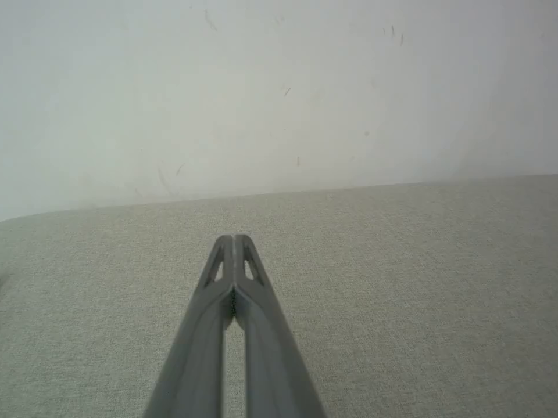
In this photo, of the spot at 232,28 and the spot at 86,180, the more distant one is the spot at 86,180.
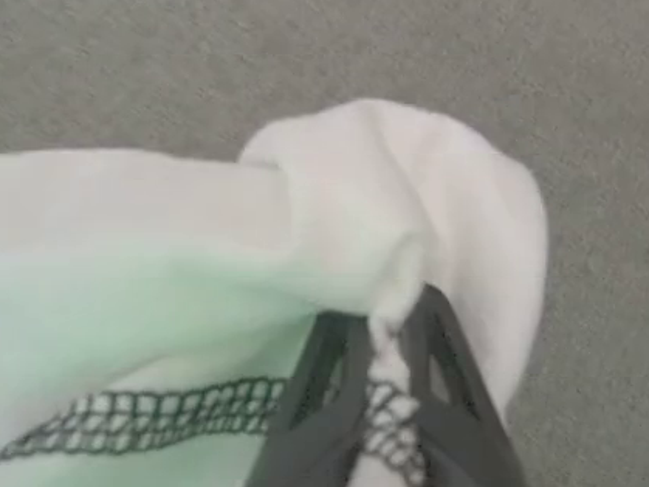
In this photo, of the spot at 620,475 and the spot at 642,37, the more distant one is the spot at 642,37.
